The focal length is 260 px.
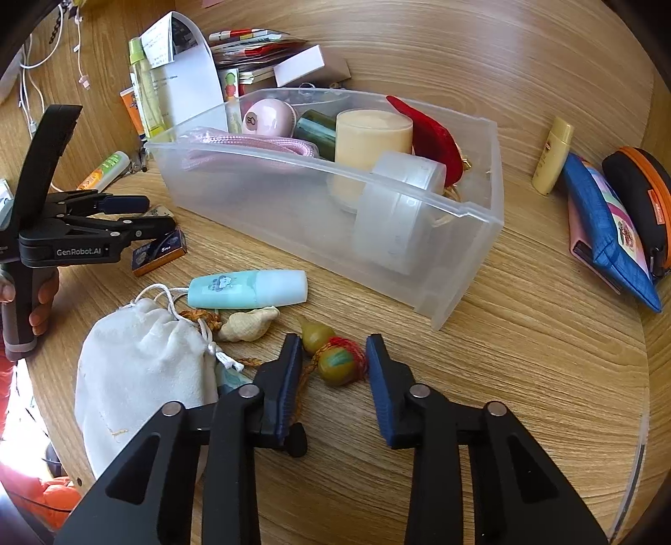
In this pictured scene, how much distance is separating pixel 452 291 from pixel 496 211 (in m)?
0.044

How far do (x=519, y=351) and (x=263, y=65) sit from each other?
15.29 inches

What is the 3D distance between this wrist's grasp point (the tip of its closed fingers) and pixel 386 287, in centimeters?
4.4

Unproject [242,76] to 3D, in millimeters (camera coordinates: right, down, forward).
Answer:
(-109, -249, 232)

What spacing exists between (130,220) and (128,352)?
0.402 feet

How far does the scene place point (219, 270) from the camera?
0.165 metres

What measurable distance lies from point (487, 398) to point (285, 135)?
0.896ft

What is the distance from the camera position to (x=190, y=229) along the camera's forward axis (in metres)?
0.194

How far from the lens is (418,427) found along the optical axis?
0.209ft

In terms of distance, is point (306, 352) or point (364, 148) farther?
point (364, 148)

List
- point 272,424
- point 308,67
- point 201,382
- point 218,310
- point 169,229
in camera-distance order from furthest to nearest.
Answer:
1. point 308,67
2. point 169,229
3. point 218,310
4. point 201,382
5. point 272,424

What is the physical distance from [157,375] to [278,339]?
0.220 ft

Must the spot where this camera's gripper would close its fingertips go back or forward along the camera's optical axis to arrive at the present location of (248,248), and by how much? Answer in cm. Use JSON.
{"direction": "forward", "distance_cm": 4.8}

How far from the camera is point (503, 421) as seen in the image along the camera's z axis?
5.7 centimetres

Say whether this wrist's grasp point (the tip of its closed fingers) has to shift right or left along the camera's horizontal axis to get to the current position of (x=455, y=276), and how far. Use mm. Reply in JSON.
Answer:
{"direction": "right", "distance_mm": 52}

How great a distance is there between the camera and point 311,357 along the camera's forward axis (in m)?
0.124

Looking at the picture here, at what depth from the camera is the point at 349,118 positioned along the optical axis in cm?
15.5

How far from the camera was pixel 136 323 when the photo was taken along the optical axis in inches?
3.73

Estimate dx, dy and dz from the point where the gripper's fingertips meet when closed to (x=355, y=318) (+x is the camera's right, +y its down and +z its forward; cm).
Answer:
(1.2, -1.5, 1.2)

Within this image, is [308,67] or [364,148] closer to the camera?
[364,148]

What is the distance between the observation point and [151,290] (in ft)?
0.509

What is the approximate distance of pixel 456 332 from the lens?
133 millimetres

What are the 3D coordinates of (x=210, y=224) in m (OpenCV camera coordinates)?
(-0.100, -0.045, 0.196)

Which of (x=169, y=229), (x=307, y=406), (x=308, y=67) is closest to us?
(x=307, y=406)

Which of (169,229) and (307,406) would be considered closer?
(307,406)

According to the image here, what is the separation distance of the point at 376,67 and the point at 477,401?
374mm

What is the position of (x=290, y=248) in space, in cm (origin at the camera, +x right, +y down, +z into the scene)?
(-2.6, -1.9, 16.5)
